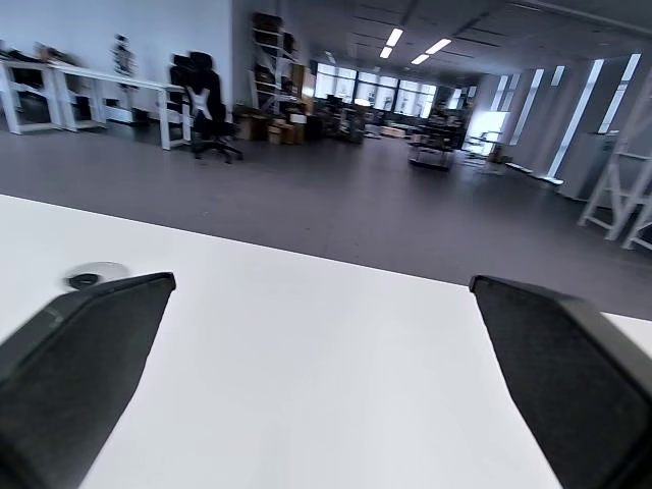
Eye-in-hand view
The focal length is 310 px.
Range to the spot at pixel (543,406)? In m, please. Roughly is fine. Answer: 0.07 m
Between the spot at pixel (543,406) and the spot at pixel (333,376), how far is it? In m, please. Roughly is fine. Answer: 0.19 m
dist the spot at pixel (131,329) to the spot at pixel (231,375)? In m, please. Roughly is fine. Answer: 0.17 m
